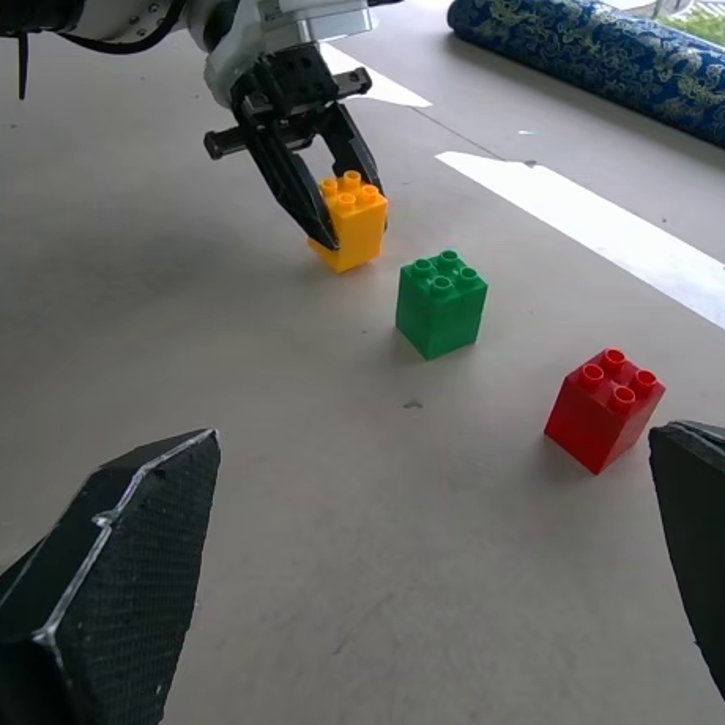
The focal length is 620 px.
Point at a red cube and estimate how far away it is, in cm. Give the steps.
Location: (606, 410)
Edge pixels: (567, 451), (636, 365)
Size in the image = √((636 − 567)² + (451 − 365)²) = 110 px
Actual size ≈ 4.7 cm
Depth = focal length × actual size / size in the image = 620 × 4.7 / 110 = 26.5 cm
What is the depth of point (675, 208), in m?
0.44
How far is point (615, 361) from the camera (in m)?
0.26
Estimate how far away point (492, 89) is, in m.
0.57
